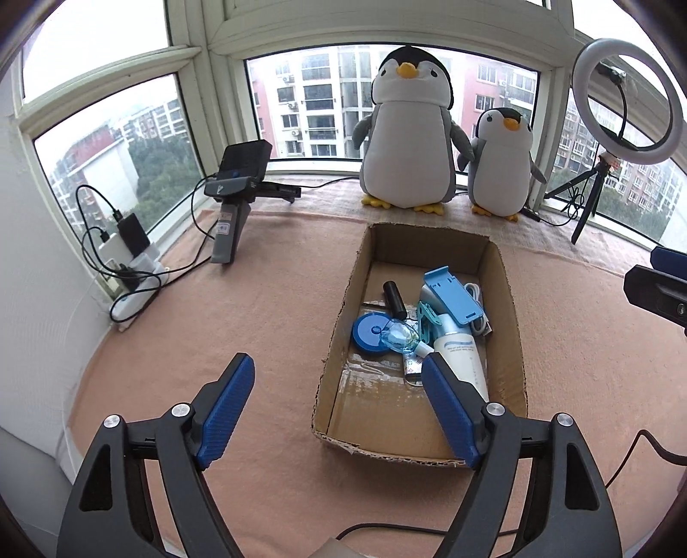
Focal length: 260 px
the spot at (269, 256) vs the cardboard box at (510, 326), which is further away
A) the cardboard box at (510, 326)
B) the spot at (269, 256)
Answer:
B)
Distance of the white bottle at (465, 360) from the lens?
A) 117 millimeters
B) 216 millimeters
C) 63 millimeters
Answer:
B)
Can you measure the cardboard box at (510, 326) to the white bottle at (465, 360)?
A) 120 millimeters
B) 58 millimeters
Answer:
B)
